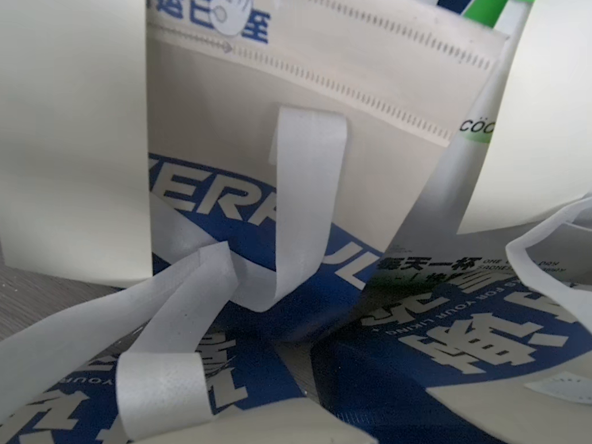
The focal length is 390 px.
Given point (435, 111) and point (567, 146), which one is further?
point (567, 146)

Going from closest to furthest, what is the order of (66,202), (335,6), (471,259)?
(335,6) < (66,202) < (471,259)

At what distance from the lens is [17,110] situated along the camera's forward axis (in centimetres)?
14.7

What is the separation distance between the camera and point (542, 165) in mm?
184

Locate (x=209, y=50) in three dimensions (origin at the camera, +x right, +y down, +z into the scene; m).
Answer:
(-0.031, -0.056, 0.145)

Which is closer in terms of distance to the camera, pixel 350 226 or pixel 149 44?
pixel 149 44

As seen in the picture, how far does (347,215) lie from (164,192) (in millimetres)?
94

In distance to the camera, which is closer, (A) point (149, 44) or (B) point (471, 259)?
(A) point (149, 44)

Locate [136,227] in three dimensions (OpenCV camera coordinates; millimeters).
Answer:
(-67, 3, 161)

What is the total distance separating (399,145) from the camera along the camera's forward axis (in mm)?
151

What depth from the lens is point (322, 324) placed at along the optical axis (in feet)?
0.825

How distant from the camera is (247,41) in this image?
0.140m

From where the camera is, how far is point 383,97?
5.59 inches

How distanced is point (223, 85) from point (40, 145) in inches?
2.90

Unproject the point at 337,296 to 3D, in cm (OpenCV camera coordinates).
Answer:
(2.4, 4.1, 21.8)

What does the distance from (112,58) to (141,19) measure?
0.016 m

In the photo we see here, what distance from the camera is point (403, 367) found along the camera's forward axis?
0.600 feet

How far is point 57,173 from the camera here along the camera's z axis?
0.509 ft

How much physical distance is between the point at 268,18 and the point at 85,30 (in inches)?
2.38

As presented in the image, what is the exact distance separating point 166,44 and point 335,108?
6.4 centimetres

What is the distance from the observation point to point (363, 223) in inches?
7.05

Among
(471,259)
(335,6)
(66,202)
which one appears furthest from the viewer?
(471,259)

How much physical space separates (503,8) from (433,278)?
195 millimetres
